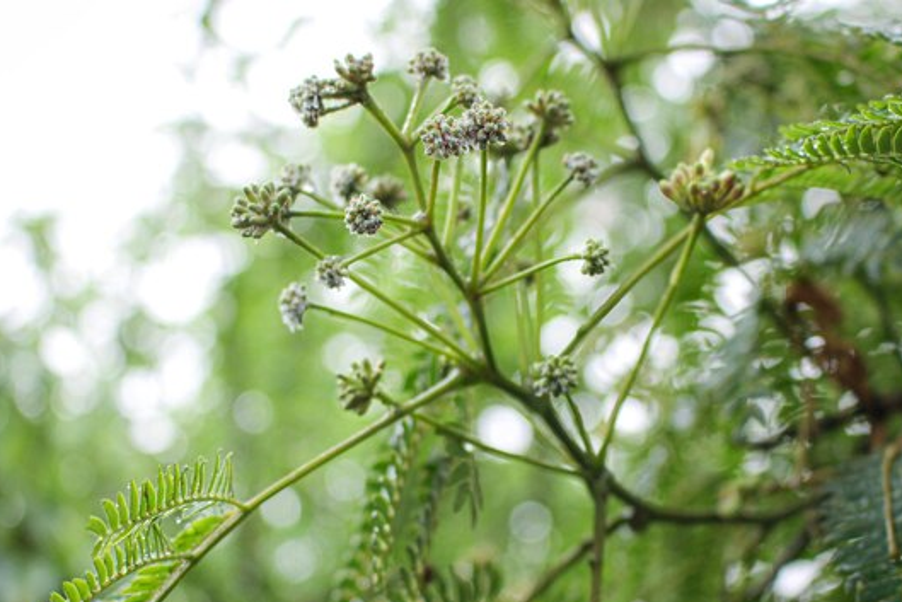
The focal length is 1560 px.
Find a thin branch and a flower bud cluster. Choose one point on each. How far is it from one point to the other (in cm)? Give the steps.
Thin branch: pixel (493, 449), depth ≈ 40.6 cm
Flower bud cluster: pixel (333, 89), depth ≈ 36.8 cm
Difference in the image plane ≈ 9.5 cm
Depth difference = 40.6 - 36.8 = 3.8 cm
Straight-line distance = sqrt(difference in the image plane^2 + depth difference^2) = sqrt(9.5^2 + 3.8^2) = 10.2 cm
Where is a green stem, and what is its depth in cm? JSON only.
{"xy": [650, 335], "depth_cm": 40.0}
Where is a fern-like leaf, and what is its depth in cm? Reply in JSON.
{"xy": [894, 531], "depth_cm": 40.1}
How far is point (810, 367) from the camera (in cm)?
51.3
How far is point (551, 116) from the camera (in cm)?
40.9
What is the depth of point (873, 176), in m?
0.426
